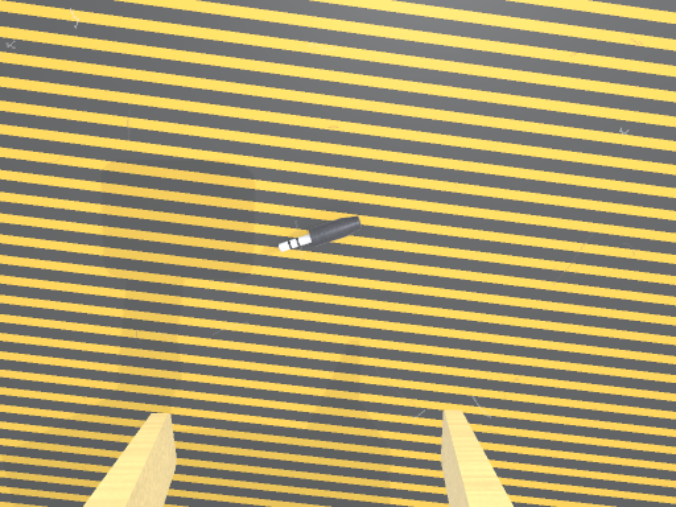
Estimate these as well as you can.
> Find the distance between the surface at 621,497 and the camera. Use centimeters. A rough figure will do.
31 cm
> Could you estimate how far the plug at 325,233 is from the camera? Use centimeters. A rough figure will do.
26 cm
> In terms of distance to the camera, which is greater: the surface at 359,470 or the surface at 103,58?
the surface at 359,470
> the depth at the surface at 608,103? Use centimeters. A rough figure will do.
25 cm
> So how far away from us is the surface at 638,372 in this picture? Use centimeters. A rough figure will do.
29 cm
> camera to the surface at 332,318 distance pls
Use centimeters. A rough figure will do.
28 cm
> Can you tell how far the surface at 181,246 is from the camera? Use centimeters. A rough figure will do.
27 cm
